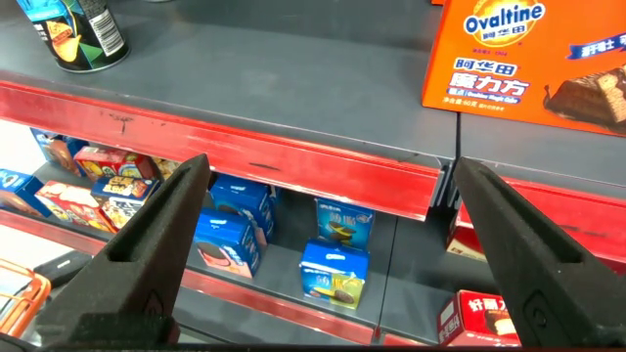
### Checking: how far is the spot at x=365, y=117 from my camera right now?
~246 millimeters.

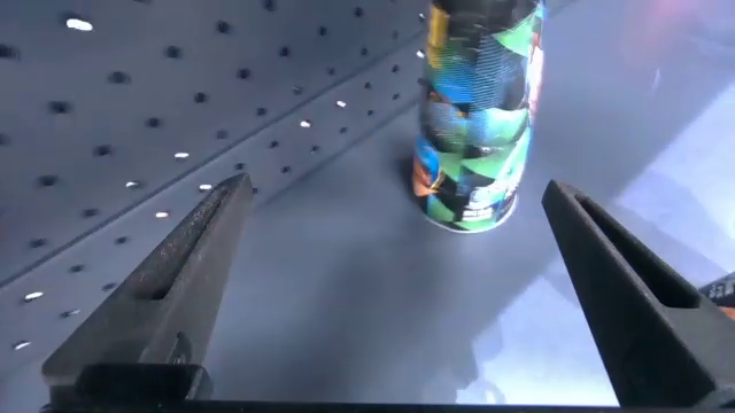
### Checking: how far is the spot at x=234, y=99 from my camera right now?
~190 millimeters.

